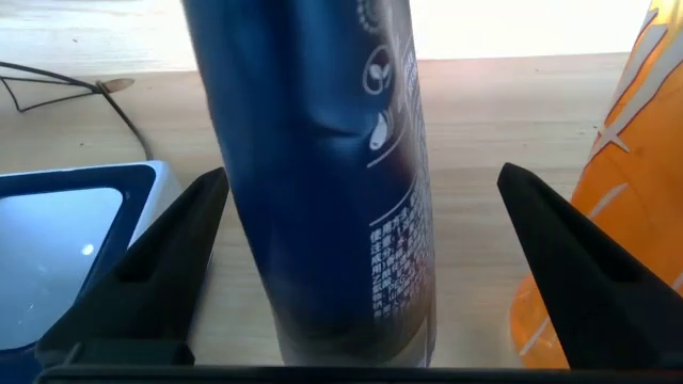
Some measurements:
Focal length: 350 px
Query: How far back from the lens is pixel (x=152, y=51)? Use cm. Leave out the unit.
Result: 43.2
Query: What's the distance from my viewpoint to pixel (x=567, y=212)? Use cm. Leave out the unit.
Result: 9.4
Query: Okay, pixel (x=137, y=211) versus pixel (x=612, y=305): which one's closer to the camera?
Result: pixel (x=612, y=305)
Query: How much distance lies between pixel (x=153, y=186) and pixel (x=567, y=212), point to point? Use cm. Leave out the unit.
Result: 15.7
